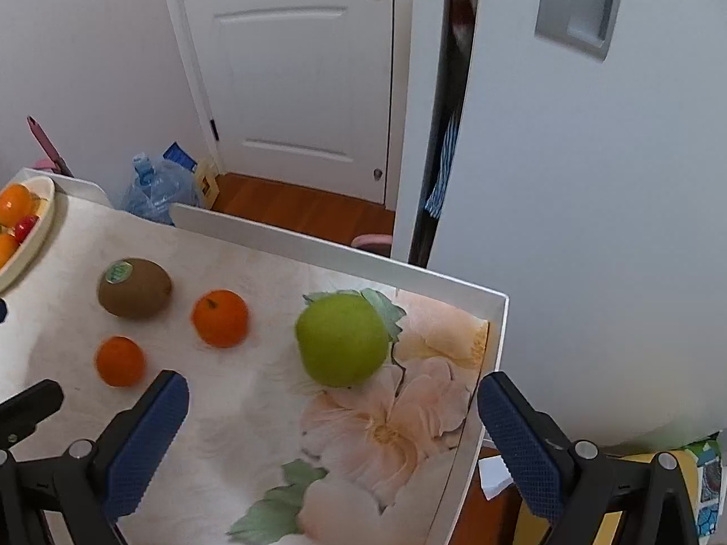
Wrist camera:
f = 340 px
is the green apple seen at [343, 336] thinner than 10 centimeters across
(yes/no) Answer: yes
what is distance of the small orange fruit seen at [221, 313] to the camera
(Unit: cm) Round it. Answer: 21 centimeters from the camera.
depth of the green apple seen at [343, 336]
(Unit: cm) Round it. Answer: Roughly 18 centimeters from the viewpoint.
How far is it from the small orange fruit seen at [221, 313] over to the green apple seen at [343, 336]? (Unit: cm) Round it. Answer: Just about 8 centimeters.
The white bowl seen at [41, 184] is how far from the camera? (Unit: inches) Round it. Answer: 13 inches from the camera.
